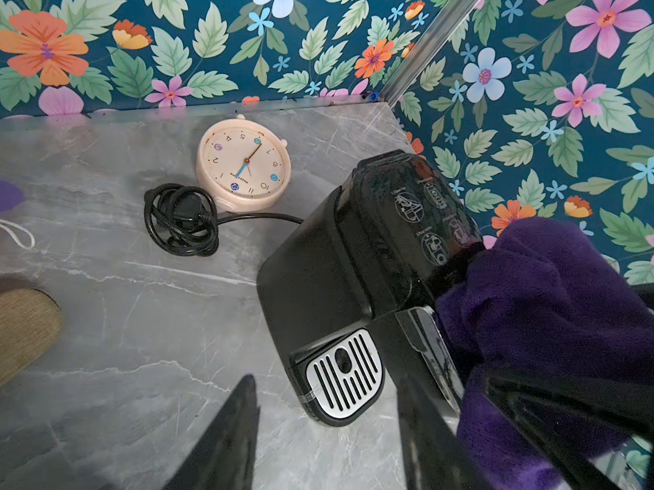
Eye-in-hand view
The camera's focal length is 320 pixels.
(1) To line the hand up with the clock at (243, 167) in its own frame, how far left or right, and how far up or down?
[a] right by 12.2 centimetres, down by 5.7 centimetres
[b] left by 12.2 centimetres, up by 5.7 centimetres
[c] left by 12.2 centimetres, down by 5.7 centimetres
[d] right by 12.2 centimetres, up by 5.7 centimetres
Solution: [c] left by 12.2 centimetres, down by 5.7 centimetres
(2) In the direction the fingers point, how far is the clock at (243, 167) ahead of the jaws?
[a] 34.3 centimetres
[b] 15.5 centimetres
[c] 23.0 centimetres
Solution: [a] 34.3 centimetres
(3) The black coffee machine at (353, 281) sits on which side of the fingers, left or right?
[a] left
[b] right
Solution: [b] right
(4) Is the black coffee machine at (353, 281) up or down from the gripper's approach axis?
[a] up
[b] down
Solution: [b] down
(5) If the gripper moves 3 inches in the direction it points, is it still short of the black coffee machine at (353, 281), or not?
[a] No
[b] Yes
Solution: [b] Yes
